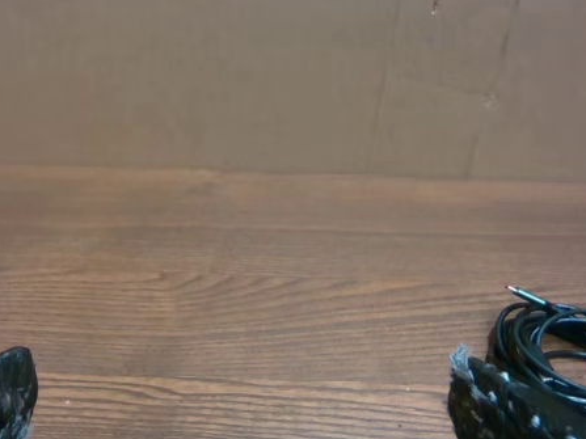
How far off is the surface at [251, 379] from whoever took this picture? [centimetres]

29.9 cm.

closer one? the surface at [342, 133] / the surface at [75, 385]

The surface at [75, 385].

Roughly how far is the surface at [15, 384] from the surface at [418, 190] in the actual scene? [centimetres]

57.4 cm.

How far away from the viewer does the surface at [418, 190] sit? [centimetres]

60.3 cm.

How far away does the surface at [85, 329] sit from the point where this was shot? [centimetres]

32.4 cm.

